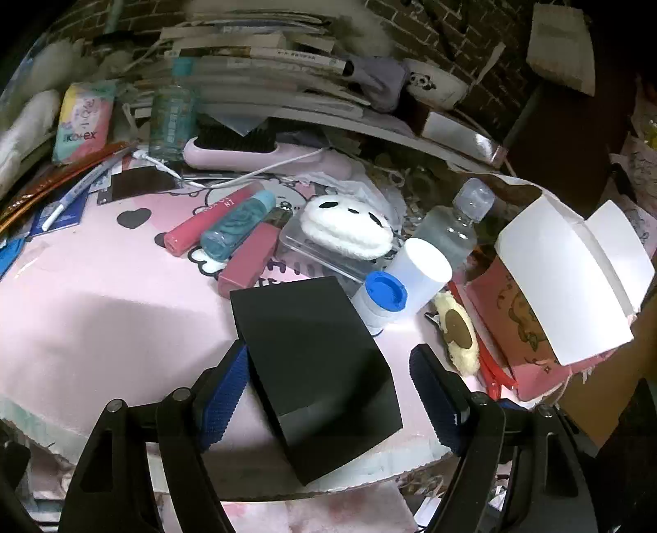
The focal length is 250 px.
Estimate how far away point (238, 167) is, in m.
0.22
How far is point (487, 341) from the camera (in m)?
0.21
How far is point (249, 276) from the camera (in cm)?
13.6
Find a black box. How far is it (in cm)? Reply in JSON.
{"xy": [322, 378], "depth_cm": 11.1}
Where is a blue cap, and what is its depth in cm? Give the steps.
Position in the image: (386, 291)
Opposite edges: (369, 274), (403, 308)
Apparent size = √((403 - 369)² + (308 - 274)²) = 48 px
Physical size ≈ 2.9 cm
Distance = focal length × physical size / apparent size = 250 × 2.9 / 48 = 15.1 cm
